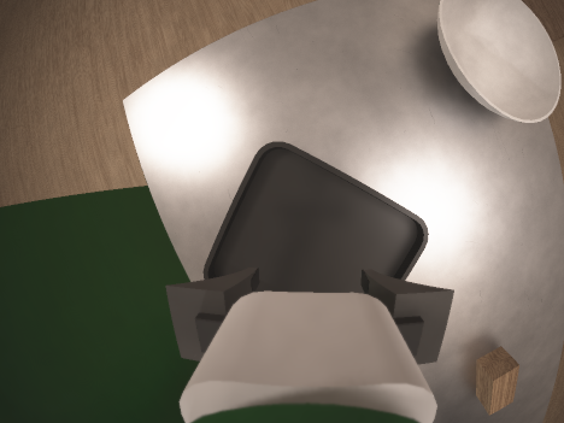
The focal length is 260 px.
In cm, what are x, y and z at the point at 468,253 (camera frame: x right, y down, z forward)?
(21.8, 5.0, 25.4)

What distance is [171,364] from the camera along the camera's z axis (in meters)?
0.599

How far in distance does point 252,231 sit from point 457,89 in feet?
0.925

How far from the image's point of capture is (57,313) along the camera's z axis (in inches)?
14.25

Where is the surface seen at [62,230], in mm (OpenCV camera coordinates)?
(-497, 40, 451)

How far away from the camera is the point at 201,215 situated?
28.7 cm

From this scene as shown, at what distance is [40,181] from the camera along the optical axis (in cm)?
108.5

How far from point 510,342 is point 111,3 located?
6.352 ft

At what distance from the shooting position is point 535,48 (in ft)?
0.555

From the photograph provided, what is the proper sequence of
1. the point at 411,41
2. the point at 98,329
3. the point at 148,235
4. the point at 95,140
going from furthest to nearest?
the point at 95,140, the point at 148,235, the point at 98,329, the point at 411,41

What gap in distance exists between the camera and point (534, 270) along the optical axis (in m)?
0.242

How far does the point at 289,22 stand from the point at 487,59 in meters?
0.242

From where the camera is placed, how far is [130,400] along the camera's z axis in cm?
41.4

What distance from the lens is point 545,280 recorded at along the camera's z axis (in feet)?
0.790

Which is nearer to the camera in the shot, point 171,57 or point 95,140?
point 171,57

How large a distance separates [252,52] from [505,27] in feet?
1.049

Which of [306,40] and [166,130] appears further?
[166,130]
